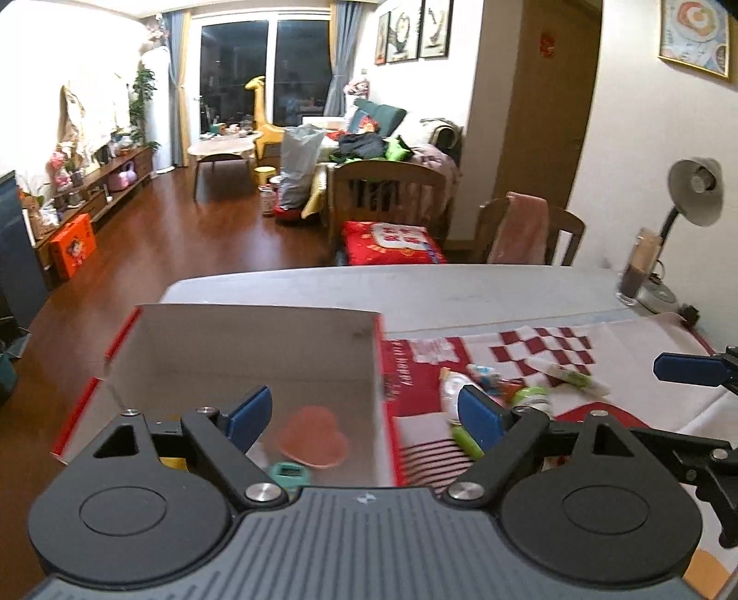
Tell which is farther away: the red checked cloth @ <544, 346> or the red-edged white cardboard box @ <258, 333>.
=> the red checked cloth
Compute the depth of the surface at <433, 183> in camera coordinates. (in feet)
=> 4.3 ft
How far is the surface at <439, 226> from where the picture was taken (feet)?
=> 7.1 ft
